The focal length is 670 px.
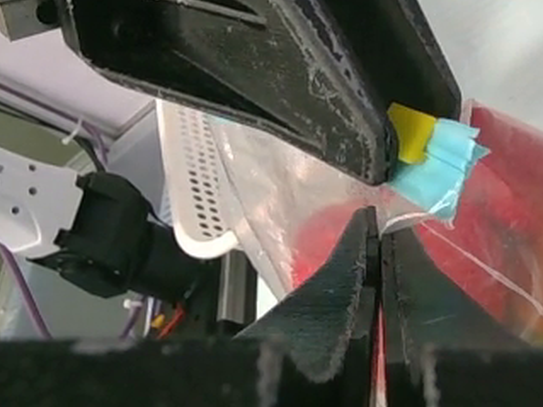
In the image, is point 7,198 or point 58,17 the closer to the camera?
point 58,17

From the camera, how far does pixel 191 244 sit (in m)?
0.512

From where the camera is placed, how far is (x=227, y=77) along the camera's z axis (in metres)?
0.158

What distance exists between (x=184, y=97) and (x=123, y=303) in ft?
2.011

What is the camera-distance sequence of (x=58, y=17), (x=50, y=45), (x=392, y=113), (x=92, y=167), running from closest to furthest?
1. (x=392, y=113)
2. (x=58, y=17)
3. (x=50, y=45)
4. (x=92, y=167)

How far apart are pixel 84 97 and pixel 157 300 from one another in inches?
13.88

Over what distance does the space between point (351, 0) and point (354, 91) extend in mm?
24

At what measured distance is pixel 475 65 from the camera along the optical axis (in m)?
0.473

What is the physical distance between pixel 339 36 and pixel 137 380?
106mm

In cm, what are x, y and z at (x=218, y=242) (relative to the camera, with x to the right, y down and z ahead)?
(-3.5, 2.7, 48.5)

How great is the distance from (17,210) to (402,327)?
497 mm

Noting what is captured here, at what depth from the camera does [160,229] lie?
2.051 feet

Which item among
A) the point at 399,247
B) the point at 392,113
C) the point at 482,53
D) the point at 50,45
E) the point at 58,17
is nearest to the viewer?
the point at 399,247

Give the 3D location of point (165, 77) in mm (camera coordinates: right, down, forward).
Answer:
(-25, -30, 164)

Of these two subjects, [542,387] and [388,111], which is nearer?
[542,387]

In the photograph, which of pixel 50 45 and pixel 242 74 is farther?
pixel 50 45

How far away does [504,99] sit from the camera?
0.438m

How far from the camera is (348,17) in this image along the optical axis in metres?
0.143

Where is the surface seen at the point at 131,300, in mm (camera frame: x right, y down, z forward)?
(-141, 99, 739)

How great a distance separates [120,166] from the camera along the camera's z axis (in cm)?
92.3

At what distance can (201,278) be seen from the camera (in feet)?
2.091

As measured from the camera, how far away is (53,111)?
93.2cm
